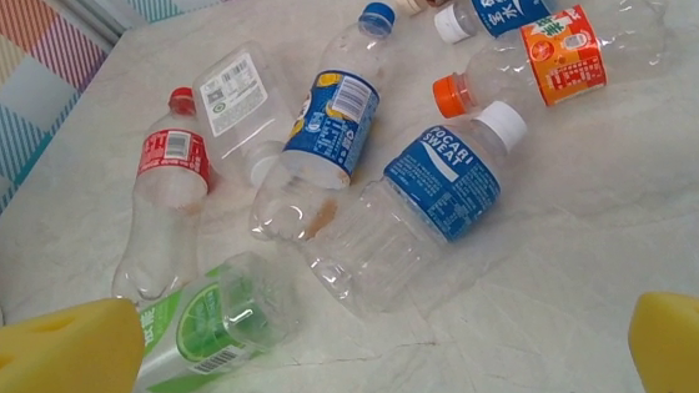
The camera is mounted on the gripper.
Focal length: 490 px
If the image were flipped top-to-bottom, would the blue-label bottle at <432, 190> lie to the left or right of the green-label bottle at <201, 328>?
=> right
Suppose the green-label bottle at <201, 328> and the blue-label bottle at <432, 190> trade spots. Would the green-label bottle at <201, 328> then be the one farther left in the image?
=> no
